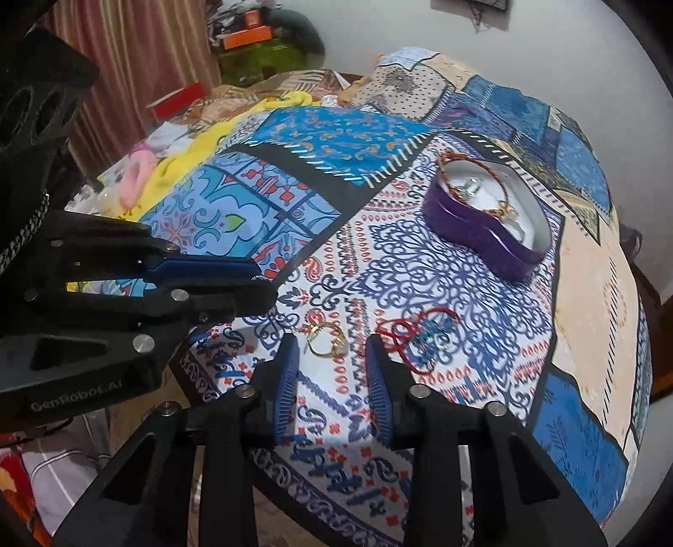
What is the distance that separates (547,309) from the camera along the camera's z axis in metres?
0.130

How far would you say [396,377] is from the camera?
86mm

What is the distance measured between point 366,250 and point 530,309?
11.9cm

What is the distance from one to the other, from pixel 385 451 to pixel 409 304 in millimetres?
79

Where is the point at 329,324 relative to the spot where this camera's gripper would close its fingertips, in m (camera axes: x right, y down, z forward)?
(0.000, -0.013, 0.007)

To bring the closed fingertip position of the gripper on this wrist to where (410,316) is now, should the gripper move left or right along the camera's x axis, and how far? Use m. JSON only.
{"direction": "right", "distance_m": 0.043}

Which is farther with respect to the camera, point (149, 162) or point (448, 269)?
point (149, 162)

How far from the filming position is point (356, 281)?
153 millimetres

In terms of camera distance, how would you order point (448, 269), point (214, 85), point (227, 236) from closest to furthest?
point (448, 269) → point (227, 236) → point (214, 85)

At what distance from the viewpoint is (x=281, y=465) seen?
8.4 centimetres

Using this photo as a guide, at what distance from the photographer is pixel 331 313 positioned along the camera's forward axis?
14.0 centimetres

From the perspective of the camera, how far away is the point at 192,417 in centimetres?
6.2

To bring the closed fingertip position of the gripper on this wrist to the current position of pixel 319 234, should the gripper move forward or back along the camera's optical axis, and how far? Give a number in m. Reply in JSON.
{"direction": "forward", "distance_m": 0.045}

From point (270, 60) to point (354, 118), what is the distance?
144.8cm

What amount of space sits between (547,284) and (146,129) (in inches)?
76.54

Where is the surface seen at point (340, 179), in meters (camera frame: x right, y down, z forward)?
(0.011, -0.080, 0.200)

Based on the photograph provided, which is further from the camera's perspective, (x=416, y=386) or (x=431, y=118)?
(x=431, y=118)

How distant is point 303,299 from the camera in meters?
0.148

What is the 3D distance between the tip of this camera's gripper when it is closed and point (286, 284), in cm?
4.9

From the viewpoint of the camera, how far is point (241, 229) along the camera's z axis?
0.580 ft

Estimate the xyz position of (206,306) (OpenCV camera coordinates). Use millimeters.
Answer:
(-46, 11, 92)

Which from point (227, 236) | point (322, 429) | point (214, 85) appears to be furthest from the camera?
point (214, 85)

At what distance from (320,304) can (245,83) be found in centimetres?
177.4

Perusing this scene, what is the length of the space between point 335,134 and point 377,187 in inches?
4.09

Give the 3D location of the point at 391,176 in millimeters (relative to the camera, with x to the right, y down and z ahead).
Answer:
(55, -88, 210)

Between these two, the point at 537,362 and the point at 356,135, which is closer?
the point at 537,362

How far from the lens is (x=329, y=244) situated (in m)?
0.172
